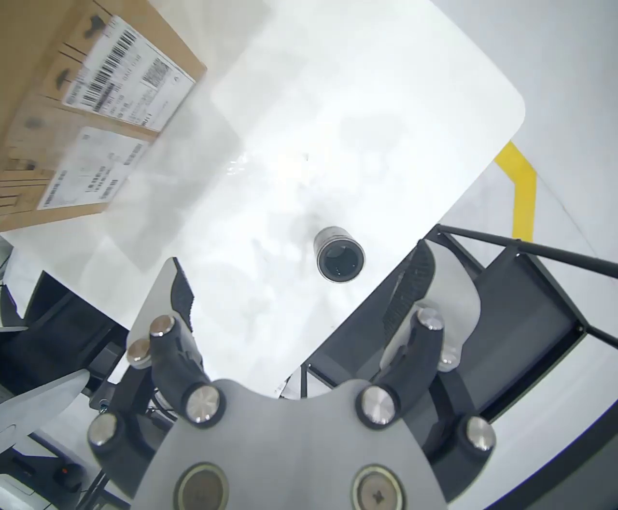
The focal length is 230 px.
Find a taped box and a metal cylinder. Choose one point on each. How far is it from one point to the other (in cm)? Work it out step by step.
Taped box: pixel (95, 78), depth ≈ 15.9 cm
Metal cylinder: pixel (340, 255), depth ≈ 24.7 cm
Difference in the image plane ≈ 24.0 cm
Depth difference = 24.7 − 15.9 = 8.8 cm
Total distance = √(difference in the image plane² + depth difference²) = √(24.0² + 8.8²) = 25.6 cm
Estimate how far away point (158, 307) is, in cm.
8.9
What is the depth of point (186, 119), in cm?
27.2
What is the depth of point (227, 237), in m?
0.309
